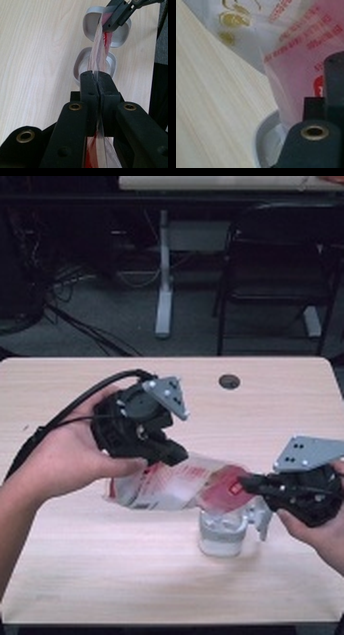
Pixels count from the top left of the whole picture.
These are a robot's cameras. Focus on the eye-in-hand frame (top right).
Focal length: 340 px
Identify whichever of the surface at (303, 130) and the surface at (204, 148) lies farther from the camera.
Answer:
The surface at (204, 148).
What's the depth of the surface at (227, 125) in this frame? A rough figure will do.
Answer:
~32 cm.
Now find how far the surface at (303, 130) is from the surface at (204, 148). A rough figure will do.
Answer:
~25 cm.
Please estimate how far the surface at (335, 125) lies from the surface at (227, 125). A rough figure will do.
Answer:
~26 cm.
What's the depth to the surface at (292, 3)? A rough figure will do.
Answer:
~12 cm.
